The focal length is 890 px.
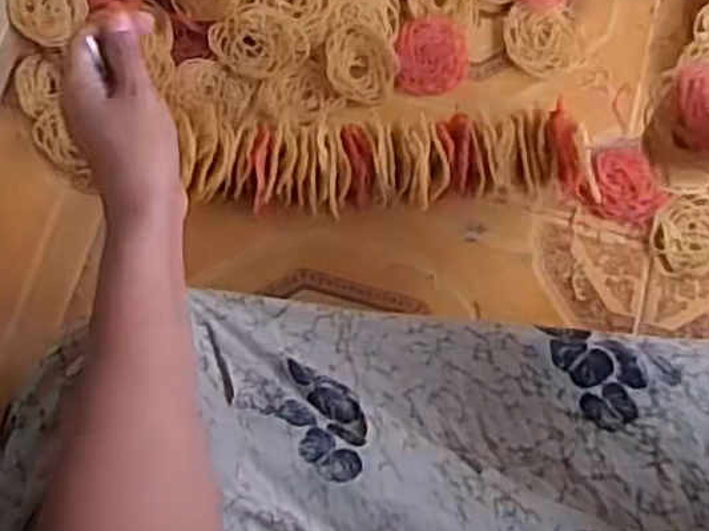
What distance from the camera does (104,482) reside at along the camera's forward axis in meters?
0.415

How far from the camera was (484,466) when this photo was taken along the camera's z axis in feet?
1.691

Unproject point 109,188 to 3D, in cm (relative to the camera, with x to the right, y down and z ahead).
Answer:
(-13.3, -4.2, 47.6)

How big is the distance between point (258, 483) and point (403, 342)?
136mm

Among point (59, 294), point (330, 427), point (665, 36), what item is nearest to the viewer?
point (330, 427)

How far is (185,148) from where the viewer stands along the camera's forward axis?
1.967ft

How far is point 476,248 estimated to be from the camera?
0.660 metres

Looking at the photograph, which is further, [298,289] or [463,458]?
[298,289]

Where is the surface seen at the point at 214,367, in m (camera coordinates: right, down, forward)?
(-0.081, 0.059, 0.514)

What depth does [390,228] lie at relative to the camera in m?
0.663

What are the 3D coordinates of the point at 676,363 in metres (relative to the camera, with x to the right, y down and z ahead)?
(0.195, 0.059, 0.561)

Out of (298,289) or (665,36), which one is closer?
(298,289)

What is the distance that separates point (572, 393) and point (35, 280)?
0.375 metres

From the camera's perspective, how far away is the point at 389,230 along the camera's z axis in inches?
26.09

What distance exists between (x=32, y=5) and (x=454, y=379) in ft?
1.319

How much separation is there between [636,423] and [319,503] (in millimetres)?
194

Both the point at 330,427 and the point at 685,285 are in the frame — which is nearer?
the point at 330,427

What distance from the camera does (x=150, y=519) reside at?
41.8 centimetres

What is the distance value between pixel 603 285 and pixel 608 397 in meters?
0.133

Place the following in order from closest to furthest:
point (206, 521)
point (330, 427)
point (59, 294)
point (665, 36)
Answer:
point (206, 521) < point (330, 427) < point (59, 294) < point (665, 36)

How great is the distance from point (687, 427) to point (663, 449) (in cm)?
1.9

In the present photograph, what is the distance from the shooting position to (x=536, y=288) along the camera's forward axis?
655 mm

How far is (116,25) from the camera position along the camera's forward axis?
1.633ft
